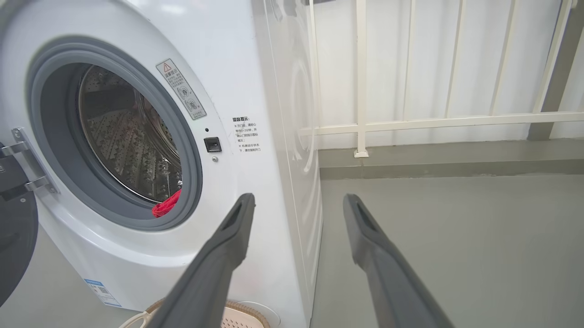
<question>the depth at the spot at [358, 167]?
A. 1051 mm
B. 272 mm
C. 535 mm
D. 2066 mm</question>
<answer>A</answer>
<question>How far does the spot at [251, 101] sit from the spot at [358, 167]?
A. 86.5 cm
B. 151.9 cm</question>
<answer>A</answer>
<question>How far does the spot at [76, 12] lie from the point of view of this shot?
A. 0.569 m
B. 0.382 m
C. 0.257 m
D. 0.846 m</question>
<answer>C</answer>
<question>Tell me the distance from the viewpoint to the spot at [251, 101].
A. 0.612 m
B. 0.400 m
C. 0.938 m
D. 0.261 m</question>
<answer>D</answer>
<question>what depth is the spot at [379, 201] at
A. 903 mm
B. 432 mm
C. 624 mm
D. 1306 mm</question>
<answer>A</answer>
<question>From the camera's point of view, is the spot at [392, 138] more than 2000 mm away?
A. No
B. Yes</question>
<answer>A</answer>
